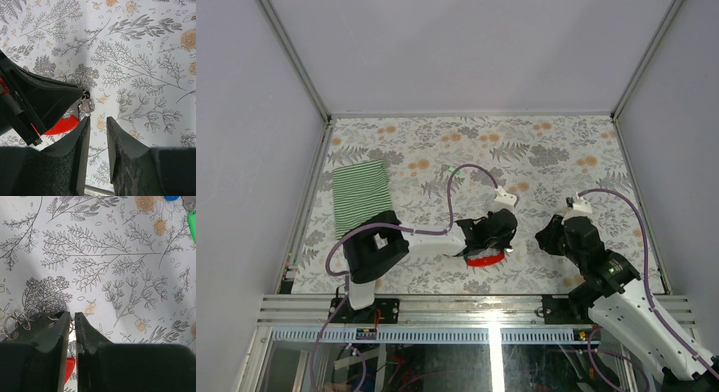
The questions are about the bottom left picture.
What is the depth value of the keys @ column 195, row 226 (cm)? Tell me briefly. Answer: Roughly 22.4 centimetres from the viewpoint.
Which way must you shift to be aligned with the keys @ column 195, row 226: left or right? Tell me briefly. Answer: right
